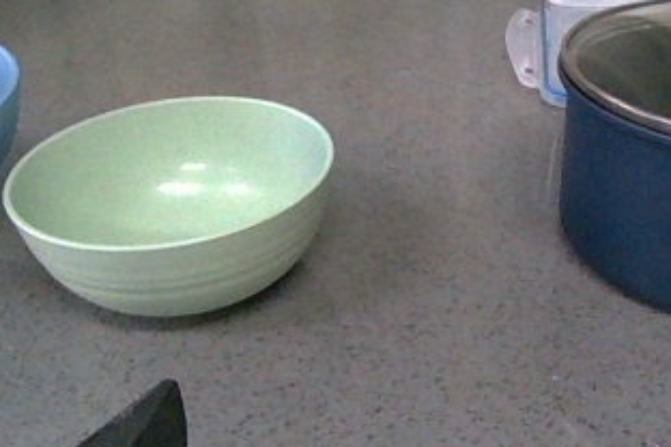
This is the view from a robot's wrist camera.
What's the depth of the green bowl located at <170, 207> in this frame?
418 mm.
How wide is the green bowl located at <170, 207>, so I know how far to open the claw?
125 mm.
